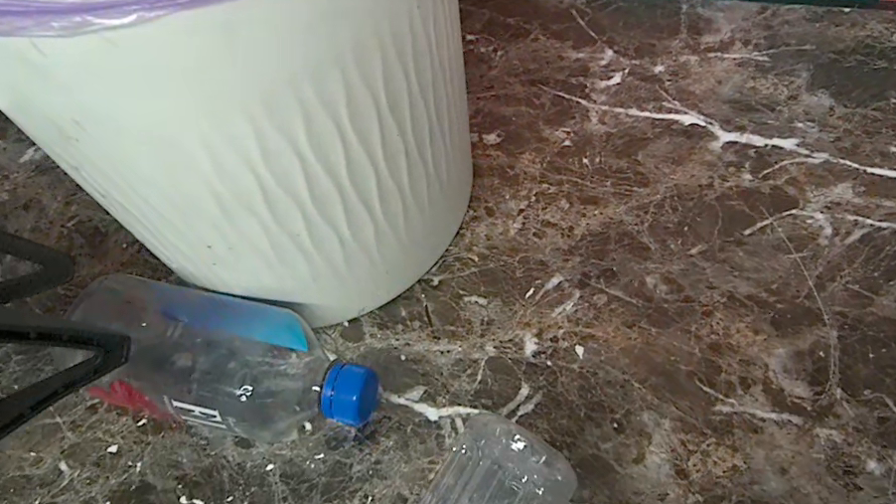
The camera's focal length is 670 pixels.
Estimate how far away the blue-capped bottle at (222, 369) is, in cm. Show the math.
Actual size ~ 7.6 cm
Edge pixels: (209, 434), (238, 298)
Size in pixels = sqrt((238 - 209)**2 + (434 - 298)**2) = 139 px
Depth = focal length * actual size / size in pixels = 670 * 7.6 / 139 = 36.6 cm
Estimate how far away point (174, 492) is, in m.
0.385
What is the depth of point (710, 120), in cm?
49.8
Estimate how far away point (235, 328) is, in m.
0.381
